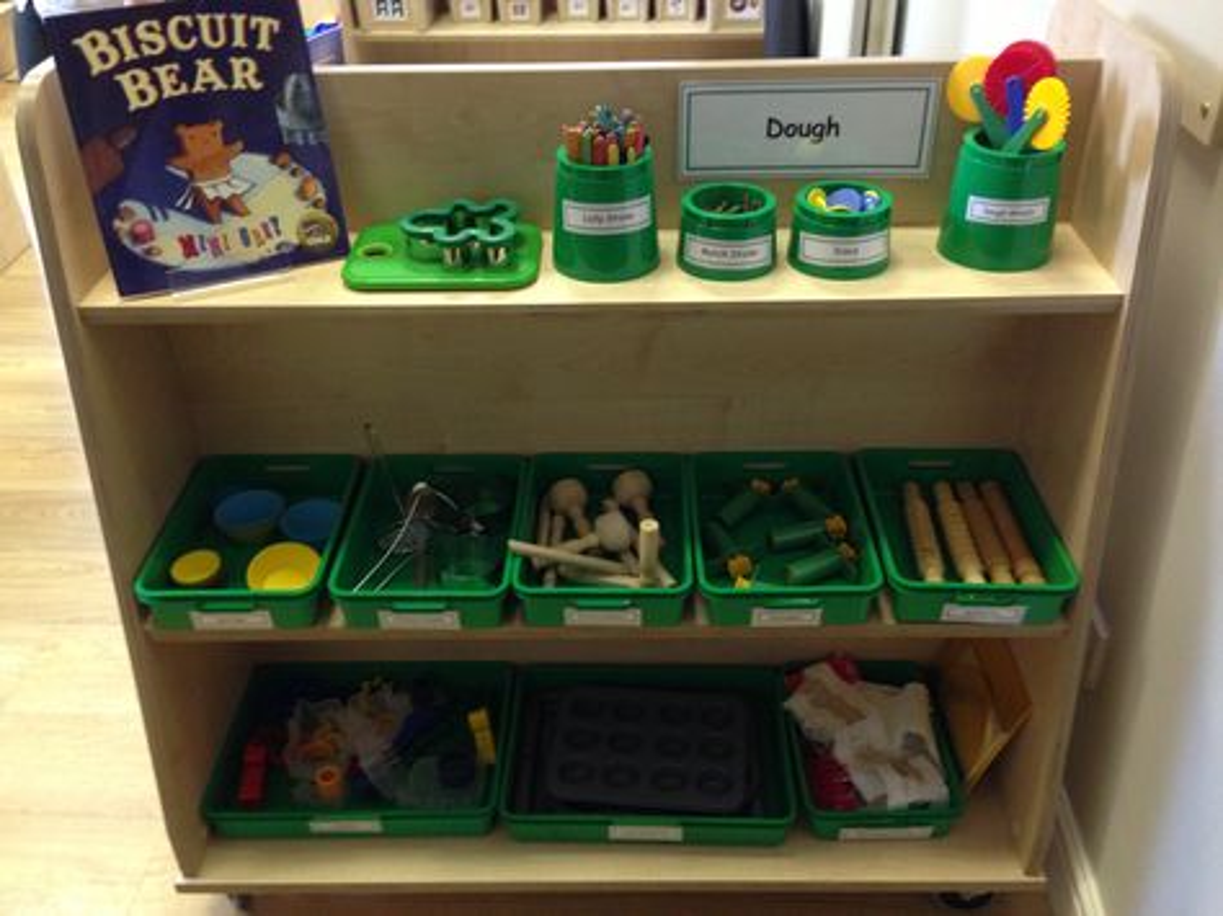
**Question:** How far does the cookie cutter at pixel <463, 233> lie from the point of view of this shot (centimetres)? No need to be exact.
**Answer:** approx. 175 cm

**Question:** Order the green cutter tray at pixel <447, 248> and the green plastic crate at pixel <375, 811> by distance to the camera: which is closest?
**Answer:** the green cutter tray

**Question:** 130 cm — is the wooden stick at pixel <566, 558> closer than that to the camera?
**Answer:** no

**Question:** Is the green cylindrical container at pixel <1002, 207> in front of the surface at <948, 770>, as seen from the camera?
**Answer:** yes

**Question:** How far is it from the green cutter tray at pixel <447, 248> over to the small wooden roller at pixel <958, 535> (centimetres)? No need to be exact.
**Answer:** approx. 62 cm

